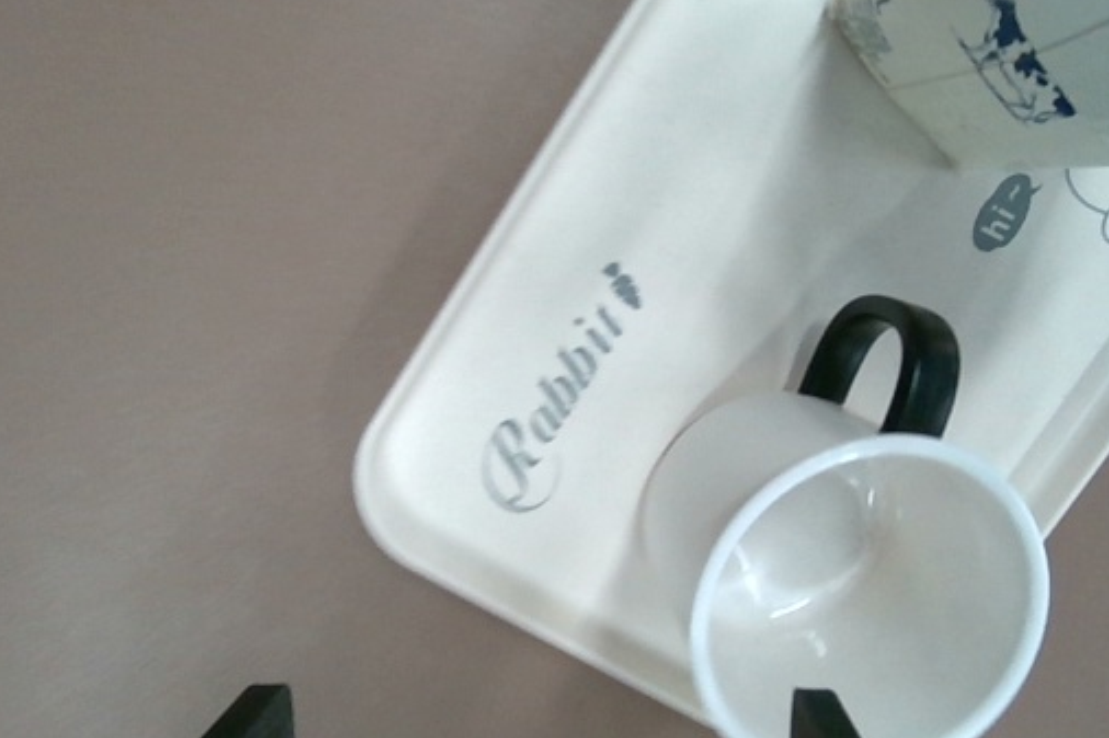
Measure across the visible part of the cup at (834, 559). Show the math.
True size ≈ 8.8 cm
Edges: (681, 627), (1008, 484)
Size in pixels = √((1008 - 681)² + (627 - 484)²) = 357 px
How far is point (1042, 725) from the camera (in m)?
0.333
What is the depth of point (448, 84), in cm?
25.3
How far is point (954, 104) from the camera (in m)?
0.236
